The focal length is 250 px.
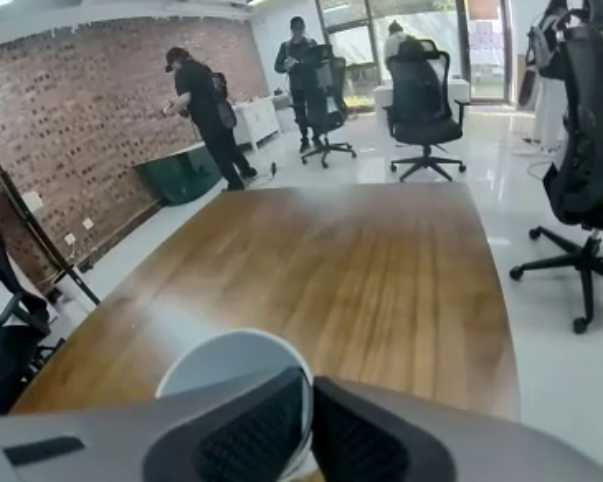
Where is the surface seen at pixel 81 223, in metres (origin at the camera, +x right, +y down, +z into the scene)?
(-2.375, -0.191, 2.179)

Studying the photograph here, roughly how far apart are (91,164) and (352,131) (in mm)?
3563

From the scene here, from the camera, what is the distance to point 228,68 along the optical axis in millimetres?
3830

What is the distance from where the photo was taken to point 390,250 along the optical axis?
33.3 centimetres

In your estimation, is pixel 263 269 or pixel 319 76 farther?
pixel 319 76

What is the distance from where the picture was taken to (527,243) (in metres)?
1.156

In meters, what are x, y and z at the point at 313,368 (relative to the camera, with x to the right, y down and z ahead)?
(0.011, 0.124, 0.224)

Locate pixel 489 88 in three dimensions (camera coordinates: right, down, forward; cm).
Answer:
(358.5, -292.5, 363.3)

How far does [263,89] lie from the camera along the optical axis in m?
4.712

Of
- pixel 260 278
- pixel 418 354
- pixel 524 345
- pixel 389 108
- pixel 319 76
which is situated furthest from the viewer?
pixel 319 76

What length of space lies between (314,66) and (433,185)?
90.88 inches

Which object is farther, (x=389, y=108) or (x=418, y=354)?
(x=389, y=108)

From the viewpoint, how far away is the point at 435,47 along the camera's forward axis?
1.558 metres

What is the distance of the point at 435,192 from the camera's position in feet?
1.398

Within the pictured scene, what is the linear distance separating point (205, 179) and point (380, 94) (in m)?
2.897

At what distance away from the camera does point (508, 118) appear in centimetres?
303.4

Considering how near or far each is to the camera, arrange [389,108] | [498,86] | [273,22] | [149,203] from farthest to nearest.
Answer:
[273,22] → [498,86] → [149,203] → [389,108]

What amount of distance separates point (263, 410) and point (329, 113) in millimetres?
2686

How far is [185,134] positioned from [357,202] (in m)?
3.649

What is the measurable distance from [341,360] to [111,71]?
12.163 feet

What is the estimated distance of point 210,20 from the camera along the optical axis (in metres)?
3.325

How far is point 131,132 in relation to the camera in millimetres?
2569

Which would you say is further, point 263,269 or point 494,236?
point 494,236
